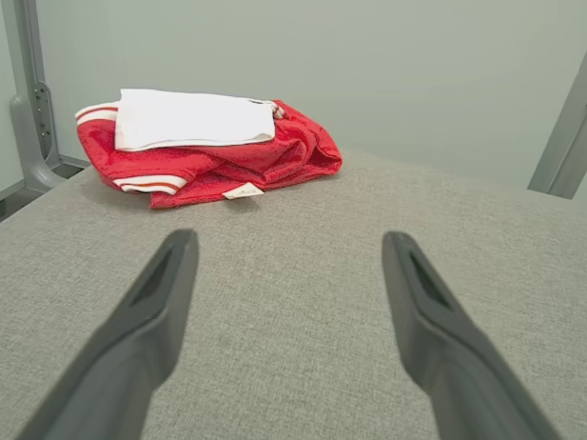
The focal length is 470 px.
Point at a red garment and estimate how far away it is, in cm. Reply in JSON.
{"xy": [184, 174], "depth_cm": 37.0}
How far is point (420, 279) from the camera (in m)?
0.091
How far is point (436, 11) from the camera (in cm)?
70.0
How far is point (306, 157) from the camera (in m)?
0.407
